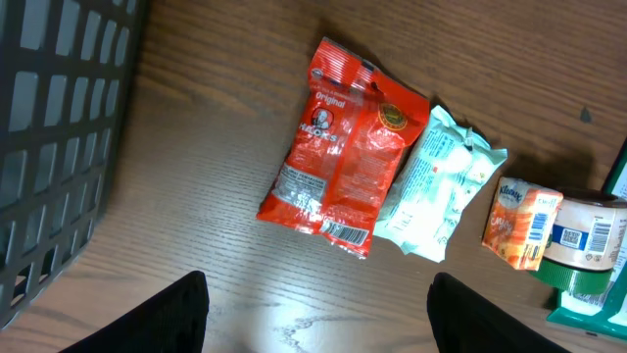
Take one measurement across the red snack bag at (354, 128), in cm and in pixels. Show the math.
Physical span: about 15.0 cm
Endpoints: (317, 232), (377, 68)
Apparent span = sqrt((377 - 317)^2 + (232 - 68)^2) = 175 px
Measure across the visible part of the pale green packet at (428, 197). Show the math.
Physical span: about 12.7 cm
Endpoints: (399, 245), (471, 130)
Apparent span = sqrt((471 - 399)^2 + (245 - 130)^2) = 136 px
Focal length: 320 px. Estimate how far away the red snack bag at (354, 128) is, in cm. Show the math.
Distance from the camera = focal length * physical span / apparent span = 320 * 15.0 / 175 = 27.4 cm
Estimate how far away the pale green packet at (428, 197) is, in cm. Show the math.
Distance from the camera = focal length * physical span / apparent span = 320 * 12.7 / 136 = 29.9 cm
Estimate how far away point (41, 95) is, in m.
0.15
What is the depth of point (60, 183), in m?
0.19
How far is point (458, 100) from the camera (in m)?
0.30
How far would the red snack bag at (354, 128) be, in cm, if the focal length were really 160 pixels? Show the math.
Distance from the camera = focal length * physical span / apparent span = 160 * 15.0 / 175 = 13.7 cm
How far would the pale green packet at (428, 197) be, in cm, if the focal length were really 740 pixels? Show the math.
Distance from the camera = focal length * physical span / apparent span = 740 * 12.7 / 136 = 69.1 cm
